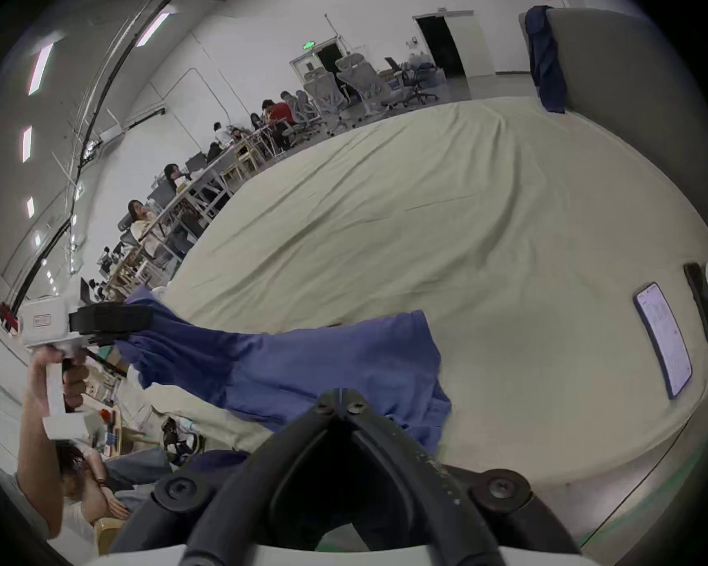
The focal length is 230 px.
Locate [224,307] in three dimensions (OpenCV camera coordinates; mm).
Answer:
(-320, 60, 514)

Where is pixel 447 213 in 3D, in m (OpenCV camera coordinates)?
(0.175, -0.130, 0.402)

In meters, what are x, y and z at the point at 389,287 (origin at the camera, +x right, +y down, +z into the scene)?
(0.054, 0.007, 0.352)

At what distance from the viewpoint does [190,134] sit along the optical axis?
19.680 ft

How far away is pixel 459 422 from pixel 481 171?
503 millimetres

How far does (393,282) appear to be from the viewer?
0.35 meters

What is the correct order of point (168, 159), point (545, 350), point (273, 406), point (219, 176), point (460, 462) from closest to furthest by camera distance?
point (460, 462) → point (545, 350) → point (273, 406) → point (219, 176) → point (168, 159)

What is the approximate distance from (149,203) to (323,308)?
7.347ft

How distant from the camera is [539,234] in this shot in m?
0.29

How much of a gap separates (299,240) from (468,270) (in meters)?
0.39

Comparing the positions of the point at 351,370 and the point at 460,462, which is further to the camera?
the point at 351,370

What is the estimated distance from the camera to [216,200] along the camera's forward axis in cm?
157.4

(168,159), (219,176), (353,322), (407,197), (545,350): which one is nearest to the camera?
(545,350)

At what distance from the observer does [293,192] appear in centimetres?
78.8

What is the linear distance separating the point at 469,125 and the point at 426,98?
3.68m

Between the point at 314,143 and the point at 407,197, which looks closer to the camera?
the point at 407,197

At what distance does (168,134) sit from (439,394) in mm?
10880

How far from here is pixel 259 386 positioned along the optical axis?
291 millimetres

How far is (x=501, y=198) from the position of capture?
0.37 metres

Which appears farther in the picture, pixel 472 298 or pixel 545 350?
pixel 472 298

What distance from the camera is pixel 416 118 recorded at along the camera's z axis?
875 mm

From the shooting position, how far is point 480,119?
649mm

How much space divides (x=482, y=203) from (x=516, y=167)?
0.18m
